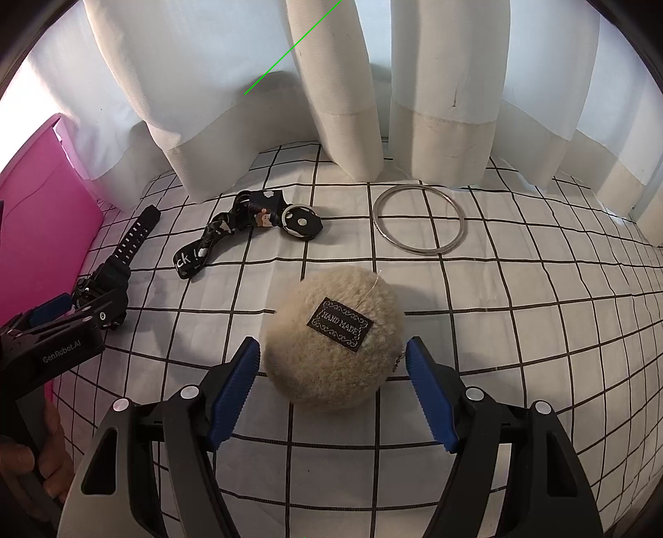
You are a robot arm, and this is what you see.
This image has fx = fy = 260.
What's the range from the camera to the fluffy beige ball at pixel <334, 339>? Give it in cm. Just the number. 10.3
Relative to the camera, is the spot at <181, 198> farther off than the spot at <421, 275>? yep
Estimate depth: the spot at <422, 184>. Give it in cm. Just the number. 20.3
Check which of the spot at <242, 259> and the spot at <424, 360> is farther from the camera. spot at <242, 259>
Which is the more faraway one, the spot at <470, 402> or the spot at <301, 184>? spot at <301, 184>
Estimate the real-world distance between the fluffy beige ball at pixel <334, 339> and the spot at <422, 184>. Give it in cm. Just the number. 16.7
